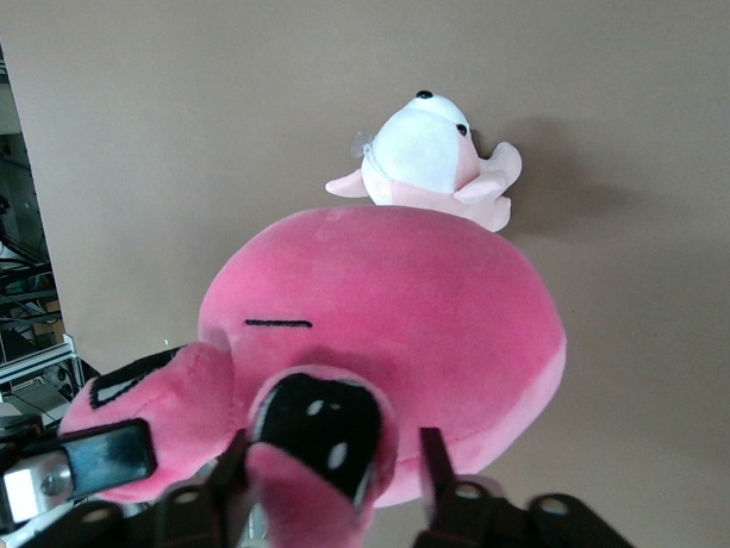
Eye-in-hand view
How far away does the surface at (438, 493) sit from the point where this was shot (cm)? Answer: About 11.7 cm.
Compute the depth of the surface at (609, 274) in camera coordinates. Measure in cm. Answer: Roughly 46.4 cm from the viewpoint.
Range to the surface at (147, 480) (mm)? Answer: Approximately 166 mm.
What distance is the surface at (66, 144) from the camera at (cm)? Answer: Around 110.3 cm.
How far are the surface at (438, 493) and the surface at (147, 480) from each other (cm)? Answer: Close to 11.1 cm.
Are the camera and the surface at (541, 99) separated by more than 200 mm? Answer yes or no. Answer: yes
